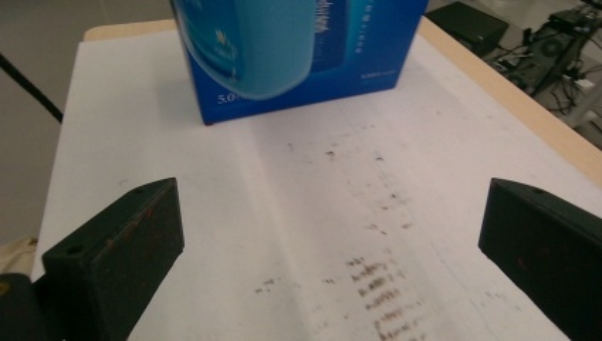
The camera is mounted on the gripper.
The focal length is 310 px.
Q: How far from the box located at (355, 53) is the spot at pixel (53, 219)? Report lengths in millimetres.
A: From the spot at pixel (53, 219) to the box located at (355, 53) it is 320 millimeters.
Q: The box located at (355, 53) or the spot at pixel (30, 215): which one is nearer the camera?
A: Out of the box located at (355, 53) and the spot at pixel (30, 215), closest to the camera is the box located at (355, 53).
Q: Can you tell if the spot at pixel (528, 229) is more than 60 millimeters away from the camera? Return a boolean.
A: True
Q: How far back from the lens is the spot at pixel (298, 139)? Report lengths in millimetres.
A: The camera sees the spot at pixel (298, 139) at a depth of 327 millimeters.
